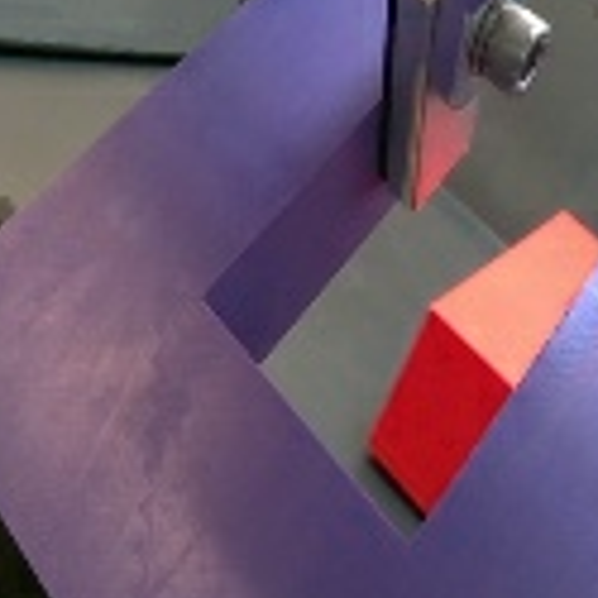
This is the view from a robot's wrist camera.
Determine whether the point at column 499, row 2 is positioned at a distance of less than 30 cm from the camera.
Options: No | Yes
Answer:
Yes
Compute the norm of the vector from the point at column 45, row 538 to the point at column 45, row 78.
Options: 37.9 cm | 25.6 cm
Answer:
25.6 cm
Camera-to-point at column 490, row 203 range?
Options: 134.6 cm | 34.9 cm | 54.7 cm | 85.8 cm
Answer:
54.7 cm
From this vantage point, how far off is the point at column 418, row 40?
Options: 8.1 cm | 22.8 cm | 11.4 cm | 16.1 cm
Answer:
16.1 cm
